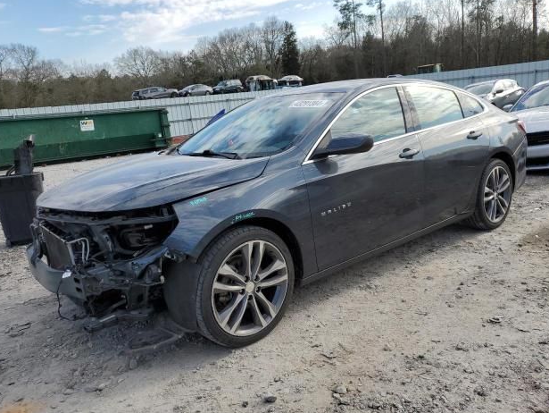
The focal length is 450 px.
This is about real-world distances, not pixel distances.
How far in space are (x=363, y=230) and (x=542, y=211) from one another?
10.5ft

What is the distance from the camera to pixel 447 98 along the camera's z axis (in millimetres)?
4498

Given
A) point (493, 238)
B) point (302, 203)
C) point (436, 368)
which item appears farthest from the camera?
point (493, 238)

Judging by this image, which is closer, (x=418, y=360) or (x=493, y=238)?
(x=418, y=360)

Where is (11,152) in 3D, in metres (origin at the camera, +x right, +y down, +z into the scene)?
(-9.20, -1.89, 15.70)

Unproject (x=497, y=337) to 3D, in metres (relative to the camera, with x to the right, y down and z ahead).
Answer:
(1.43, 0.84, 2.88)

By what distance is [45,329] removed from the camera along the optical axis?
3533mm

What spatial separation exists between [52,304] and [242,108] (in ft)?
8.23

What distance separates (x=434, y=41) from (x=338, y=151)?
6363 cm

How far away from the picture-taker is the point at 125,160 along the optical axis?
415 centimetres

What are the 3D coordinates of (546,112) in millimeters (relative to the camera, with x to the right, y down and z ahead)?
(4439, -1536, 7320)

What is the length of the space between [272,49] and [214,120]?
255 feet

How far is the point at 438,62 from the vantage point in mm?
58291

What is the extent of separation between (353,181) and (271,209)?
0.80m

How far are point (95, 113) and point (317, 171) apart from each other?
51.8 ft

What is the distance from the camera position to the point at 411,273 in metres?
4.00

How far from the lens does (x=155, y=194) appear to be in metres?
2.77

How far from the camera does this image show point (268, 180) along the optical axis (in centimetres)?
307

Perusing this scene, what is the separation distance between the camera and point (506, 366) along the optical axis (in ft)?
8.45

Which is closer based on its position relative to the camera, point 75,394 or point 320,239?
point 75,394

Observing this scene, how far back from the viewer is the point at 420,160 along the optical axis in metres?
3.93

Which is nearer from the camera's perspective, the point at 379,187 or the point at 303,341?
the point at 303,341

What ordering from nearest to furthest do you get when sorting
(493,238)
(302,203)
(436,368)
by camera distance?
(436,368), (302,203), (493,238)
